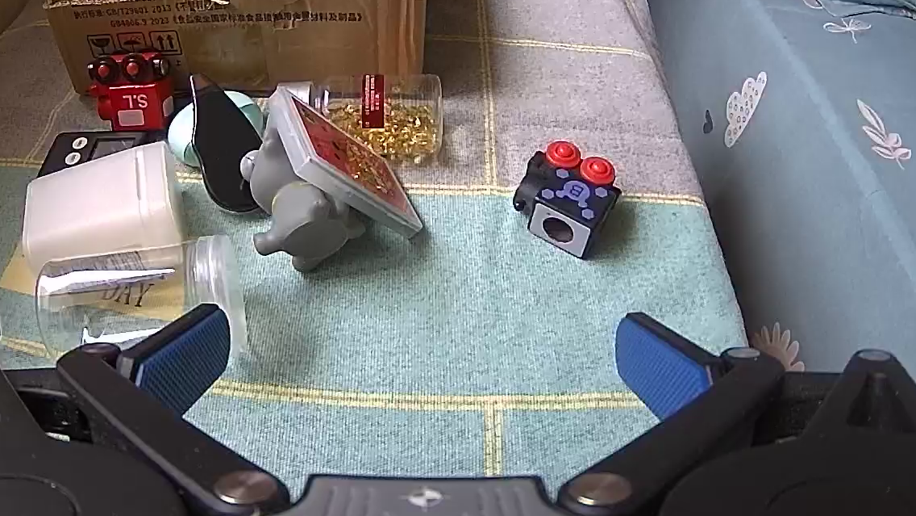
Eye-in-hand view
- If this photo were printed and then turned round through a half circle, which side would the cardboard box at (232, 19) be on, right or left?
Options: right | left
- right
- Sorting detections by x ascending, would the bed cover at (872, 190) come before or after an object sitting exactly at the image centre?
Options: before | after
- after
